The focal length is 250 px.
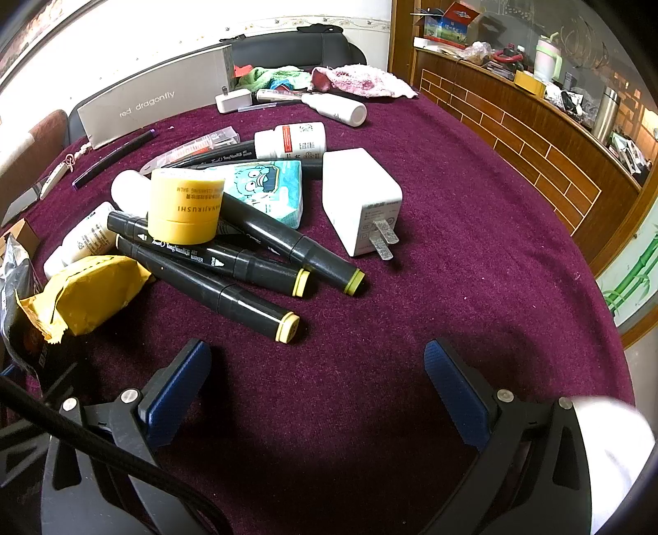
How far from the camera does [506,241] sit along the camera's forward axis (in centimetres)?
14.8

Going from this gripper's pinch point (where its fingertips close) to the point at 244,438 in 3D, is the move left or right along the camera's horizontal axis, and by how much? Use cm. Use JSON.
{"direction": "left", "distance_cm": 3.1}

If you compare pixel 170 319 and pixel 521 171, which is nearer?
pixel 170 319

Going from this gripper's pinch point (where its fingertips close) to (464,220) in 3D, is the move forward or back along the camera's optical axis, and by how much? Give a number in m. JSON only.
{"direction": "forward", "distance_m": 0.030}

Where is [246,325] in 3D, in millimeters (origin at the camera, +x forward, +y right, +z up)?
(109, -31, -25)

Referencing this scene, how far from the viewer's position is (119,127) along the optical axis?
279 mm

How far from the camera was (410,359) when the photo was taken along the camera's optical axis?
106mm

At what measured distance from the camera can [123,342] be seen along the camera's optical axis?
0.108 meters

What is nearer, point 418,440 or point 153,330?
point 418,440

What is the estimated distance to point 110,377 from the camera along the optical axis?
9.5 cm

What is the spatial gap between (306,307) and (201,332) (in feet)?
0.179

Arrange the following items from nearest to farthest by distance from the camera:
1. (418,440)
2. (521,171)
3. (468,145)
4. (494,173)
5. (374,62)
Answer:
(418,440)
(494,173)
(468,145)
(521,171)
(374,62)

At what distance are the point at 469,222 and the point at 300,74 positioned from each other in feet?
1.333

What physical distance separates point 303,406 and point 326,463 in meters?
0.027

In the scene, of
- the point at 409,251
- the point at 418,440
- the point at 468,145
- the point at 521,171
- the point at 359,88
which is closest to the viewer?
the point at 418,440

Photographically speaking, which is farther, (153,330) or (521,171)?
(521,171)

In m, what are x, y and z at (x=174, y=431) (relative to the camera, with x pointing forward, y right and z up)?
(0.064, -0.048, -0.055)

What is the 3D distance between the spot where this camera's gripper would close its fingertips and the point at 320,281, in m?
0.031

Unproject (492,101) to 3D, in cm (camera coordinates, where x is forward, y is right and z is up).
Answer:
(54.3, 58.5, 56.1)

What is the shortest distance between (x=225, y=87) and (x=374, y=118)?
0.690 feet

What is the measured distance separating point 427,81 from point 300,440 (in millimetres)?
1303

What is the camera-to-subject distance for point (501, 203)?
174 mm

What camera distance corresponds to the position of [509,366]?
0.323ft

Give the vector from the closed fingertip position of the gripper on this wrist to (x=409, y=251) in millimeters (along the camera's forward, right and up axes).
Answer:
(14, 54, 48)

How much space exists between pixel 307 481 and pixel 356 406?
39mm

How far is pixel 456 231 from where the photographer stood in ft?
0.502

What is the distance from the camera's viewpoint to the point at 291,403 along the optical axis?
96 millimetres
